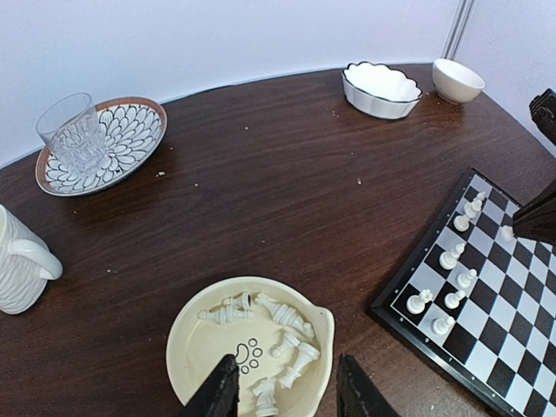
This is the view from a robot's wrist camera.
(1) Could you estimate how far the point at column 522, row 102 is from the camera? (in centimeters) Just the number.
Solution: 53
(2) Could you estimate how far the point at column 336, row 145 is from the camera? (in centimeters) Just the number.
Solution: 40
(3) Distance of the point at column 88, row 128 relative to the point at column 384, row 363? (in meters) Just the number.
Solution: 0.42
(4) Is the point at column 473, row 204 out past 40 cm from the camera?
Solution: no
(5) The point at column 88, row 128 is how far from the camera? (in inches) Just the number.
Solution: 12
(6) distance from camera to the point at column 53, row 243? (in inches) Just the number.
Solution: 11
